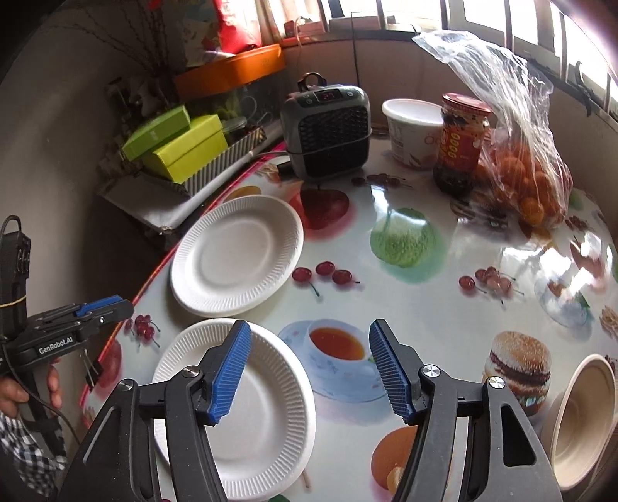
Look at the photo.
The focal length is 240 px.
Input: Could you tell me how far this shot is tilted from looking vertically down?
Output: 40 degrees
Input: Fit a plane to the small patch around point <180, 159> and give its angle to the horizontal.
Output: 88 degrees
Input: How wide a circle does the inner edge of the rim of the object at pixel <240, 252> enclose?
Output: 0.160 m
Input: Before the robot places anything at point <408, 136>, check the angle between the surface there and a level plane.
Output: 82 degrees
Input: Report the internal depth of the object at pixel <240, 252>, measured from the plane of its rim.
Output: 0.014 m
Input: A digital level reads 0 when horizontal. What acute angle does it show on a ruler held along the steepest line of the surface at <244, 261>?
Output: 2 degrees
